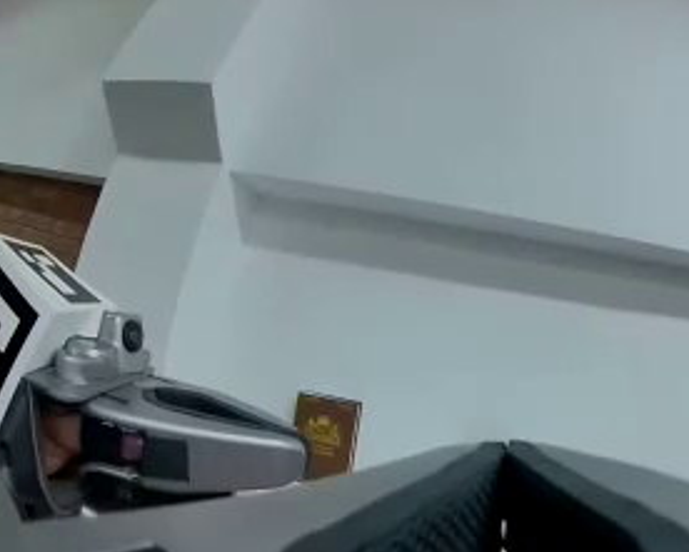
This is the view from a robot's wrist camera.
The photo places the surface at (625,51) at a depth of eighty-four centimetres.
From the lens, the surface at (542,390) is about eighty-six centimetres away.
The estimated depth of the surface at (635,380) from the camera is seventy-eight centimetres.
